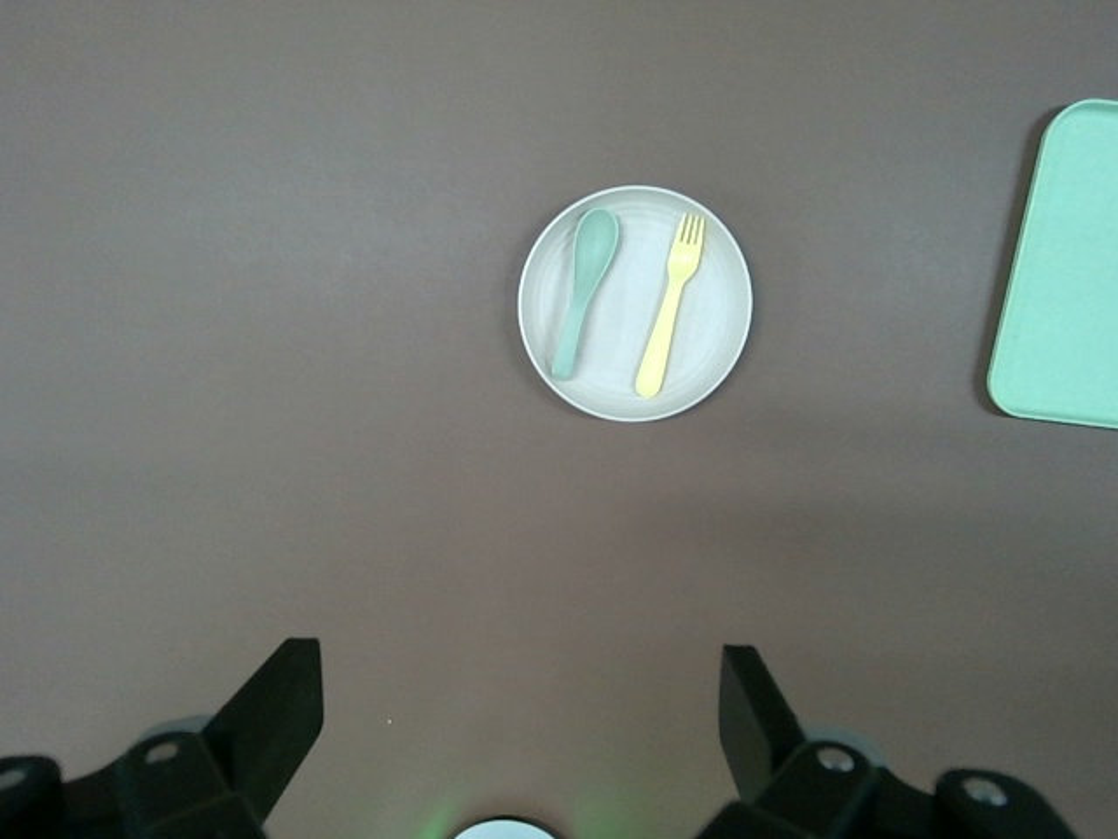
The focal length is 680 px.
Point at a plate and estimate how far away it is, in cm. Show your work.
Pixel: (629, 357)
Endpoints: (634, 186), (634, 422)
Apparent span = 422 - 186 = 236 px
Actual span ~ 20.3 cm
Depth = focal length * actual span / apparent span = 680 * 20.3 / 236 = 58.5 cm
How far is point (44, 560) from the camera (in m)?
0.647
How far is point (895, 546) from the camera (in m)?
0.625
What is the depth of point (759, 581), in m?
0.633
